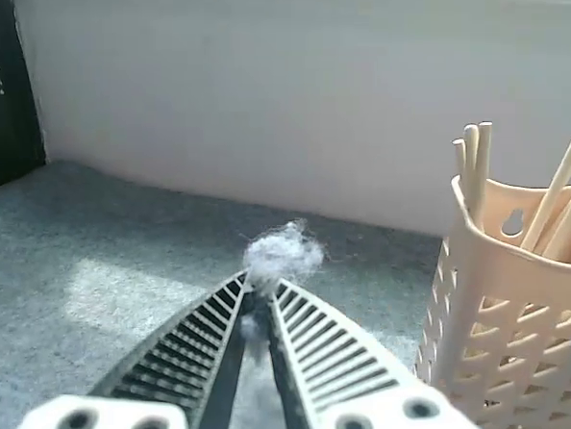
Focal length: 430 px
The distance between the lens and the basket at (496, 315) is 19.3cm.
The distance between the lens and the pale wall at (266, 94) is 47.9cm.
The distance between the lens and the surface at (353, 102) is 45.6cm.
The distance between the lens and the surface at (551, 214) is 22.8cm.
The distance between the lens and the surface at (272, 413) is 28.3cm.
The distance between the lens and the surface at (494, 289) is 18.8cm.
